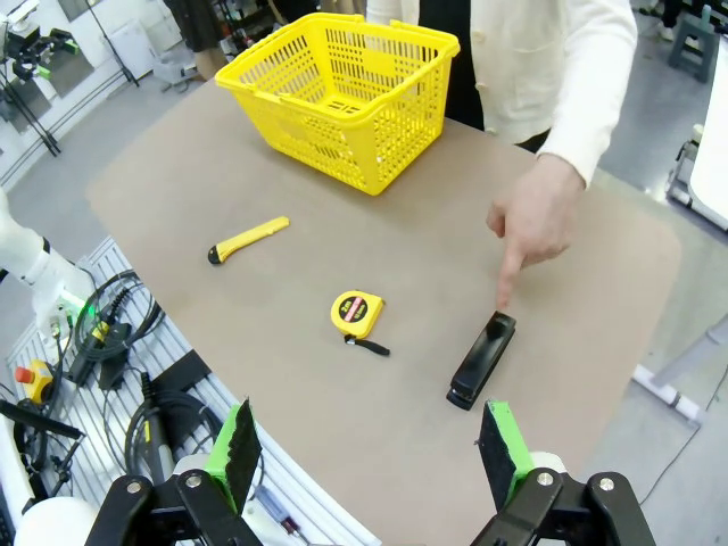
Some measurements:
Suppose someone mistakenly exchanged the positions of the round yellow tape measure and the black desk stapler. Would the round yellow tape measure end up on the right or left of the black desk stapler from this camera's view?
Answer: right
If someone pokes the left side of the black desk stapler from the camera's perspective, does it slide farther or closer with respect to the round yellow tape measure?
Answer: farther
